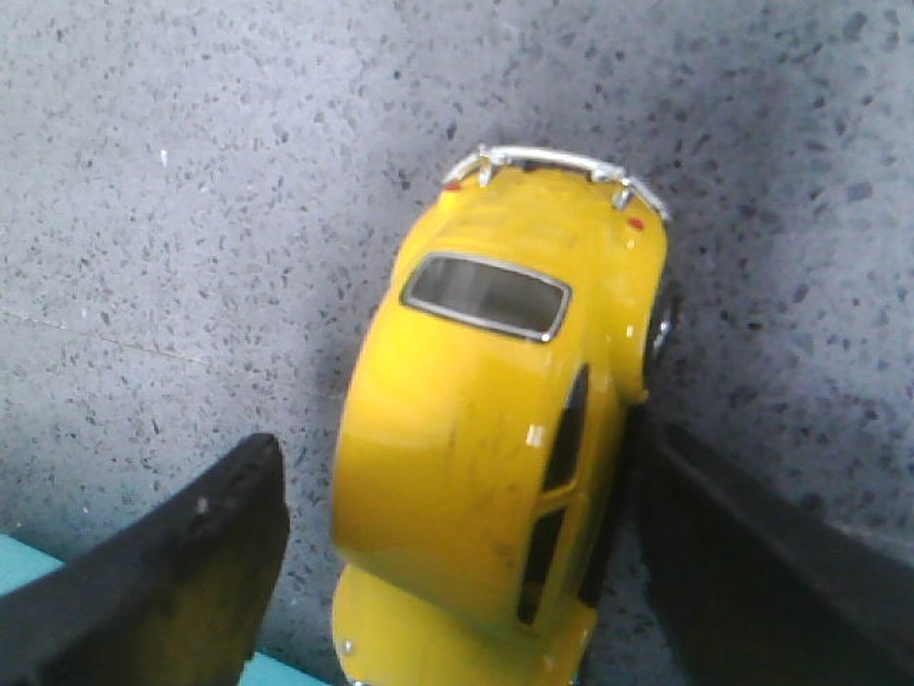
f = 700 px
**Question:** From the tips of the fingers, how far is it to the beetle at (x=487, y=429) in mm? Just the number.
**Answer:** 24

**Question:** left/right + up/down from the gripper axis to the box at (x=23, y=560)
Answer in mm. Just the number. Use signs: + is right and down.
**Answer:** -122, 65

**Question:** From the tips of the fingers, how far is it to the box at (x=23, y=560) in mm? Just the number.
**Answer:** 155

